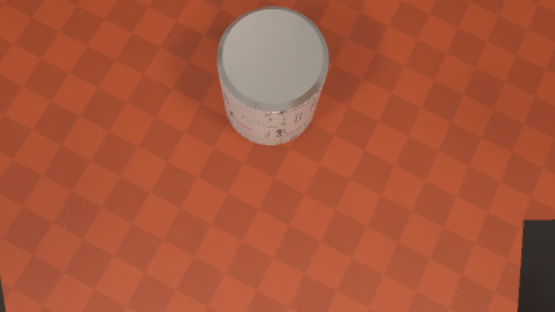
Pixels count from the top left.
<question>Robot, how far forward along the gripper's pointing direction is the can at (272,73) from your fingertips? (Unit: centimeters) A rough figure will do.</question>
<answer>I'd say 27 centimeters.</answer>
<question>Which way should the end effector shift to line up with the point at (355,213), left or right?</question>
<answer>My answer: right.</answer>
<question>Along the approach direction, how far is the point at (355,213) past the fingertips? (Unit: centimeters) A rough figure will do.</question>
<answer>About 33 centimeters.</answer>
